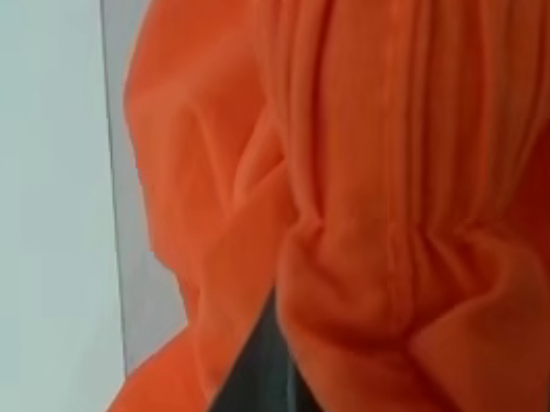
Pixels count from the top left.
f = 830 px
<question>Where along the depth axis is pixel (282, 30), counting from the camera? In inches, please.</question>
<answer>2.5 inches.</answer>
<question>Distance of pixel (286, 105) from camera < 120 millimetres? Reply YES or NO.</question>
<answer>YES.</answer>
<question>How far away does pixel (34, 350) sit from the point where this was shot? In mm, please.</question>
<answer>288 millimetres.</answer>
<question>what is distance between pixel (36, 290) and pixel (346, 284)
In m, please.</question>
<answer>0.249 metres.</answer>
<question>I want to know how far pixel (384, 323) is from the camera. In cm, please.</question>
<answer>6.1 centimetres.</answer>
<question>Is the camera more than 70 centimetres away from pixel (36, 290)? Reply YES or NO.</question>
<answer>NO.</answer>
